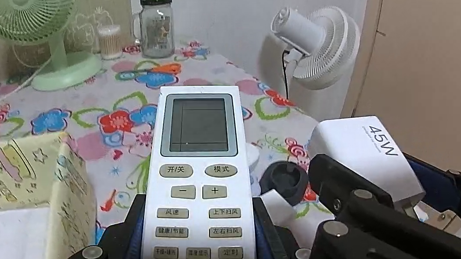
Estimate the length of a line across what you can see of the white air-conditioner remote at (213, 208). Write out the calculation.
Real size ≈ 4.3 cm
Opposite edges: (145, 208), (252, 208)
Size in pixels = 252 − 145 = 107 px
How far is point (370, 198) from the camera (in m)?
0.075
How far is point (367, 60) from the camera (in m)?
1.080
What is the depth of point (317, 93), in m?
1.193
